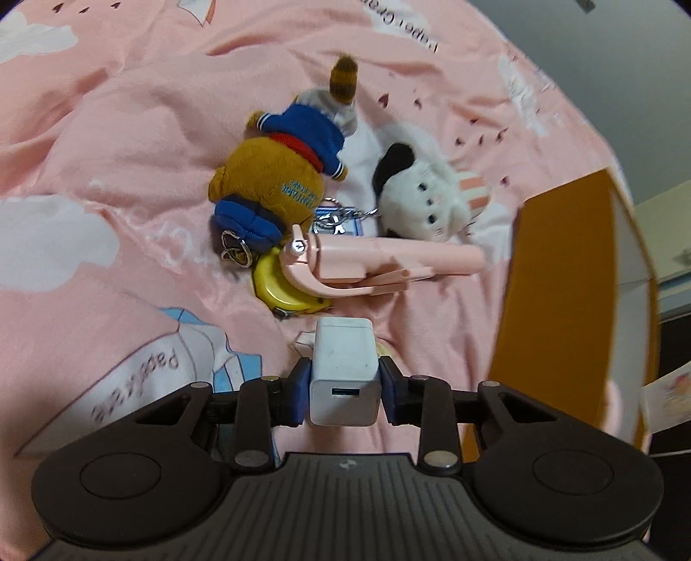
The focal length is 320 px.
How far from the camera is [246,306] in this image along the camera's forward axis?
0.688ft

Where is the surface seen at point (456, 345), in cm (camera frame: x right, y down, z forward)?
(8.8, 4.4, 24.7)

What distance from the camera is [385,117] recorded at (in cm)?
26.4

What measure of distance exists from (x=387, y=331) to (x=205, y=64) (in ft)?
0.838

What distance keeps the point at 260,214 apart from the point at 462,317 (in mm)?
176

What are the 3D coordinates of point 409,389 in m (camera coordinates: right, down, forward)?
(0.022, 0.035, 0.109)

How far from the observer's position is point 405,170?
26.2cm

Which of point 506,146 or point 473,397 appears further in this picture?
point 506,146

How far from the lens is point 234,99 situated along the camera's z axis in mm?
190

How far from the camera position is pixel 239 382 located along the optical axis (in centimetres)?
15.2

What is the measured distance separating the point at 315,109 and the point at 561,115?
1010 mm

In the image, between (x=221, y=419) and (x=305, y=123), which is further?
(x=305, y=123)

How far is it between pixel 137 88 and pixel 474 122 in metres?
0.403

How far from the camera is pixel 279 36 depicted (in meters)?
0.249

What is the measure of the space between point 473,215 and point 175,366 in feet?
0.896

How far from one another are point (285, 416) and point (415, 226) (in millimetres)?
200

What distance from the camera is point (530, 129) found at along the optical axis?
54.3 centimetres

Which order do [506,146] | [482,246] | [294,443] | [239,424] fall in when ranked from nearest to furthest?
[239,424], [294,443], [482,246], [506,146]

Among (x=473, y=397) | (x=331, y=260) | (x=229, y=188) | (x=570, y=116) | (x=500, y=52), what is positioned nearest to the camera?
(x=473, y=397)

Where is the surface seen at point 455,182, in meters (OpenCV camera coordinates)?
(0.097, -0.095, 0.264)

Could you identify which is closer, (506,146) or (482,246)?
(482,246)

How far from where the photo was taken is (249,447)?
0.212 ft

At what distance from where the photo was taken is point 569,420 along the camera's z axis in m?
0.065
